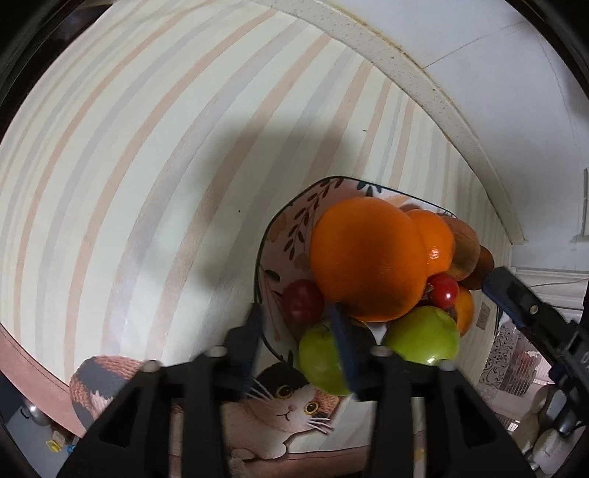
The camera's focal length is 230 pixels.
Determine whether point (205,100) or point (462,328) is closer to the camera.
Point (205,100) is nearer.
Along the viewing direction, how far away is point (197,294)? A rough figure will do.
Close to 15 cm.
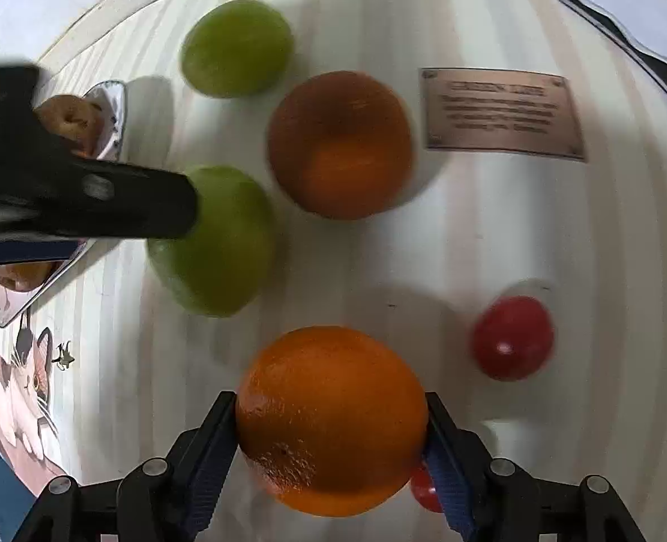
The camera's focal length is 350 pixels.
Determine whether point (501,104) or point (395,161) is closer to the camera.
Point (395,161) is nearer.
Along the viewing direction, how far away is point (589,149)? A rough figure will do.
Close to 12 cm.
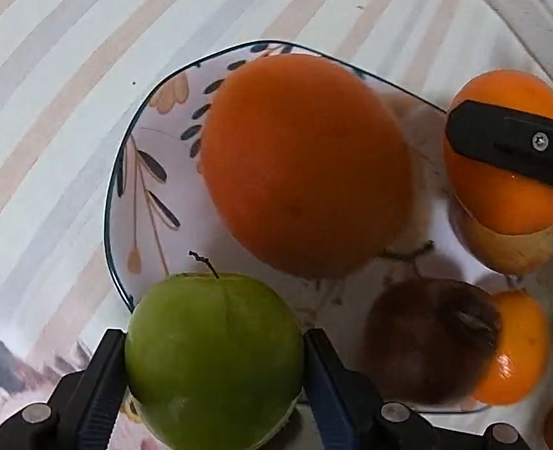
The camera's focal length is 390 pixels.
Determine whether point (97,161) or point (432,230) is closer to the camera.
Point (97,161) is nearer.
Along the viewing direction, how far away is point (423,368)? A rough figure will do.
Close to 14 cm.
